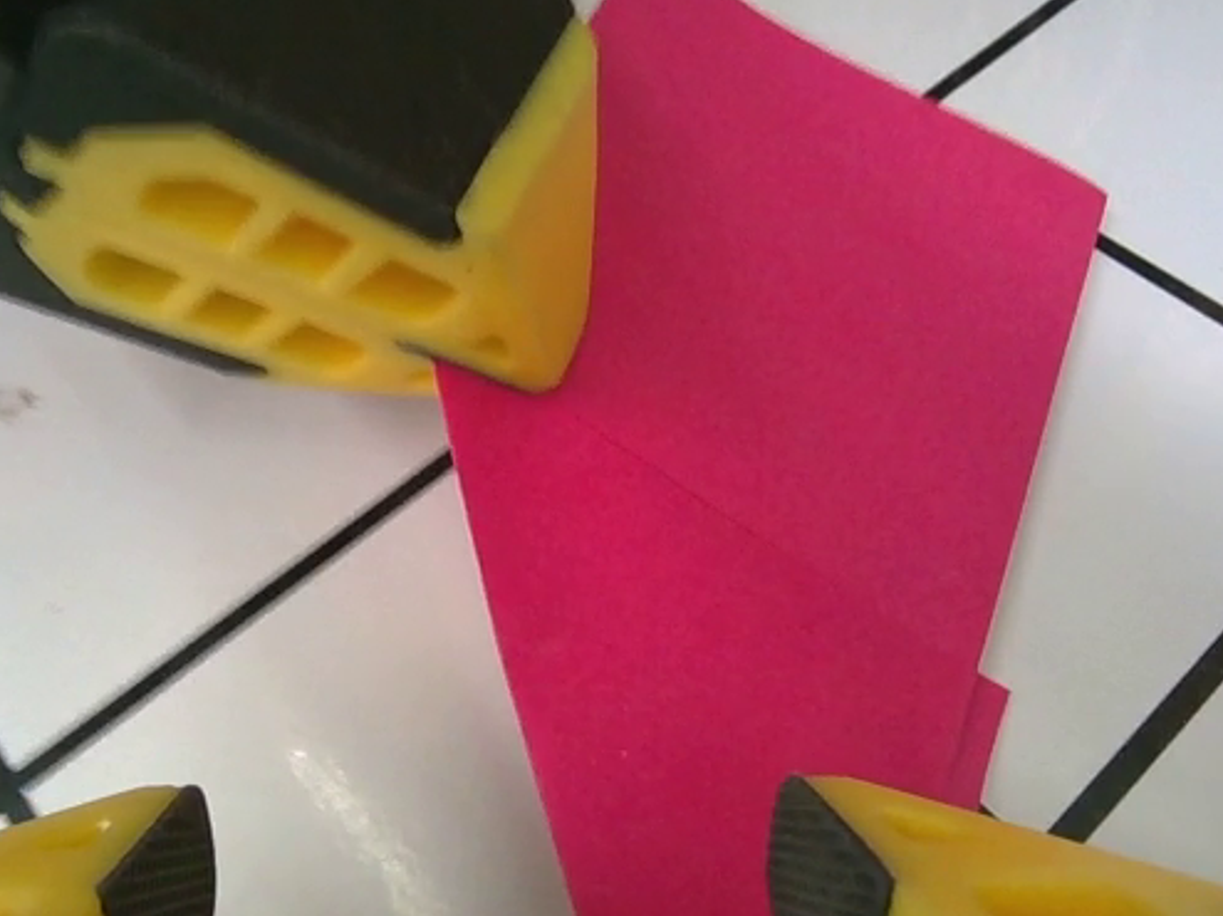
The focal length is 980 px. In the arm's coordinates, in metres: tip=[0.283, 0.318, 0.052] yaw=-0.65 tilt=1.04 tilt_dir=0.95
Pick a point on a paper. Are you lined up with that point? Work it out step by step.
Paper: pixel (746, 533)
Going straight down, the gripper lands at: (508, 910)
Offset right in the picture ~ 0.038 m
Offset up in the picture ~ 0.051 m
Picture right, in the arm's axes = (cos(yaw), sin(yaw)) = (cos(-0.65), sin(-0.65)) = (0.796, -0.605)
Picture up, in the arm's axes = (-sin(yaw), cos(yaw)) = (0.605, 0.796)
Move = offset right * picture right + offset up * picture up = 0.038 * (0.796, -0.605) + 0.051 * (0.605, 0.796) = (0.061, 0.018) m
Target = tip + move = (0.283, 0.318) + (0.061, 0.018) = (0.344, 0.336) m
Length of the move = sqrt(0.061**2 + 0.018**2) = 0.064 m
Lined up (within 0.02 m)? 0.064 >= 0.02, so no
